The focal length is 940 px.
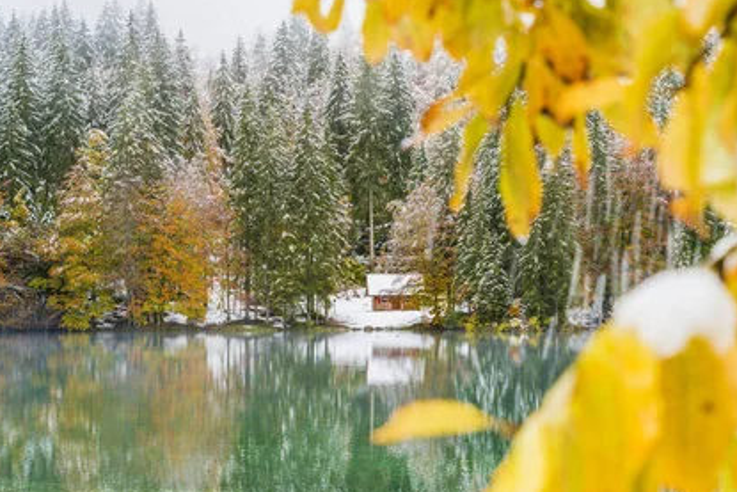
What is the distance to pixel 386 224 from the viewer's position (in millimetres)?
45371

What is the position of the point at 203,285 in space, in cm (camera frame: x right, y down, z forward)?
(-651, 155, 3725)

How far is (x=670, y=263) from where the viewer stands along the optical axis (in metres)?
32.5

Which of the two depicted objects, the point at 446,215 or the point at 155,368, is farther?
the point at 446,215

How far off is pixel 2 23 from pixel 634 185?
2235 inches

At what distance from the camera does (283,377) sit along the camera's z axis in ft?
70.3

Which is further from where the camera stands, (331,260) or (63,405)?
(331,260)

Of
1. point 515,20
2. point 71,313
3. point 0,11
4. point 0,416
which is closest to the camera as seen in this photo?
point 515,20

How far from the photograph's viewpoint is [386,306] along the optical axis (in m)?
40.8

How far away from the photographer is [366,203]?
46.1 metres

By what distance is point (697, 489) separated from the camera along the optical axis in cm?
38

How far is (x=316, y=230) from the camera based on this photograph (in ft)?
121

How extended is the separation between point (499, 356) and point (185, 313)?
15330 mm

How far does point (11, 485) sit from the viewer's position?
1091 centimetres

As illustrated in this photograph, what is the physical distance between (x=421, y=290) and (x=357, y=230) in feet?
27.2

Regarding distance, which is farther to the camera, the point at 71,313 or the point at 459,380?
the point at 71,313

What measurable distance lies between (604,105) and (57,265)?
120 ft

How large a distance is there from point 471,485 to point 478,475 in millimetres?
555

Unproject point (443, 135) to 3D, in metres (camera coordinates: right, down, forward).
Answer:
(3.46, -5.09, 43.77)

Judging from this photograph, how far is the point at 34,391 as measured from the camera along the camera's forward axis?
18.4 meters

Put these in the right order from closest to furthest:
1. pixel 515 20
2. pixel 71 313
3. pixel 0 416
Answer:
pixel 515 20 < pixel 0 416 < pixel 71 313

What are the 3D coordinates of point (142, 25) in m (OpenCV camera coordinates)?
(-16.26, -15.86, 69.16)

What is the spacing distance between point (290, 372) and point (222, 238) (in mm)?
17533
